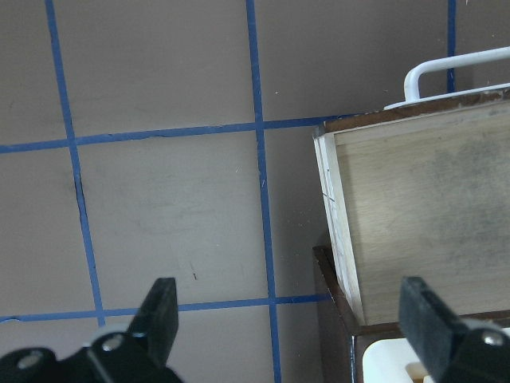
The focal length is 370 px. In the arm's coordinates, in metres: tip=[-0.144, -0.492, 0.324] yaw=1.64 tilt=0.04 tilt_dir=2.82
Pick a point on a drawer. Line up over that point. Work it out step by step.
Drawer: at (423, 215)
Going straight down, the gripper lands at: (272, 177)
Error right in the picture ≈ 0.144 m
Error up in the picture ≈ -0.022 m
Picture right, in the arm's axes = (cos(yaw), sin(yaw)) = (cos(1.64), sin(1.64)) = (-0.069, 0.998)
Picture up, in the arm's axes = (-sin(yaw), cos(yaw)) = (-0.998, -0.069)
Move = error right × picture right + error up × picture up = 0.144 × (-0.069, 0.998) + (-0.022) × (-0.998, -0.069) = (0.012, 0.145) m
New position = tip + move = (-0.144, -0.492) + (0.012, 0.145) = (-0.132, -0.347) m
Distance to move = √(0.012² + 0.145²) = 0.145 m
Lined up already (within 0.02 m)? 0.145 ≥ 0.02, so no
